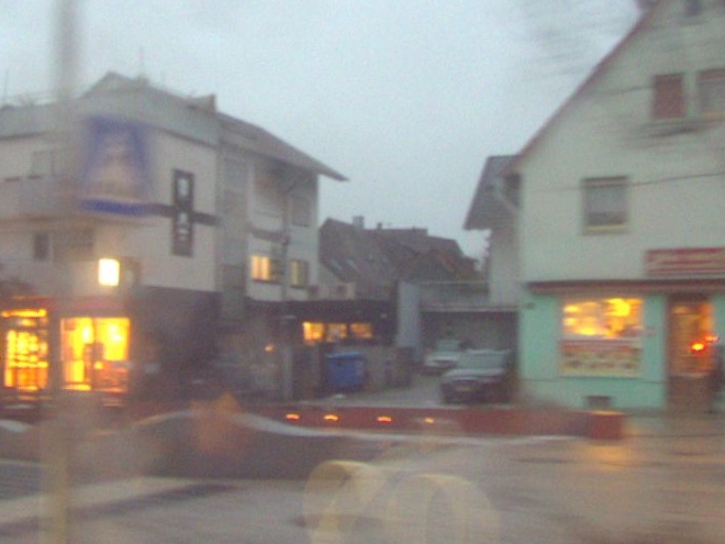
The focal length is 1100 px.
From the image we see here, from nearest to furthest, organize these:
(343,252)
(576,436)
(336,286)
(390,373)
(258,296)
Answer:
(576,436), (390,373), (258,296), (336,286), (343,252)

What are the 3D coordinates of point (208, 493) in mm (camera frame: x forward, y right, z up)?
(11620, -1667, -2322)

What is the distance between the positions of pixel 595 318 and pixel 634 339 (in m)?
1.07

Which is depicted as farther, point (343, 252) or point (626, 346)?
point (343, 252)

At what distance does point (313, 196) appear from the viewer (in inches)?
2062

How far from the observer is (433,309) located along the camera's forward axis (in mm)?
53378

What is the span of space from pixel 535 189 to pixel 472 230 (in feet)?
65.1

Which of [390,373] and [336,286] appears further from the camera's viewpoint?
[336,286]

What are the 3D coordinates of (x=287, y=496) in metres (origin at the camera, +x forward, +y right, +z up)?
(11.05, -0.77, -2.22)

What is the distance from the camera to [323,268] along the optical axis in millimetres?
58145

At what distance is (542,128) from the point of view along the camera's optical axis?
3037cm

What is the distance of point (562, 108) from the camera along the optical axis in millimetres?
30112

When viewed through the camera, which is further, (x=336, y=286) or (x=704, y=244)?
(x=336, y=286)

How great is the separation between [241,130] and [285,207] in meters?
40.2

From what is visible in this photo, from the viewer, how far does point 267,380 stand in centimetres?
3285

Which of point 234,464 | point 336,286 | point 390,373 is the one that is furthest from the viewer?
point 336,286

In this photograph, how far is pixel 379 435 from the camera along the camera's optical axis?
2259 cm

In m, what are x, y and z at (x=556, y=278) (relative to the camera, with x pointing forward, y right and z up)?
(30.20, 4.98, -0.20)

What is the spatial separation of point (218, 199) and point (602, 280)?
75.0 ft

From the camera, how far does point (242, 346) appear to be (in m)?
42.9

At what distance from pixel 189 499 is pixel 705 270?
66.4 ft

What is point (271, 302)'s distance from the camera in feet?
153

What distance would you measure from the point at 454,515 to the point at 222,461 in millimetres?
3051
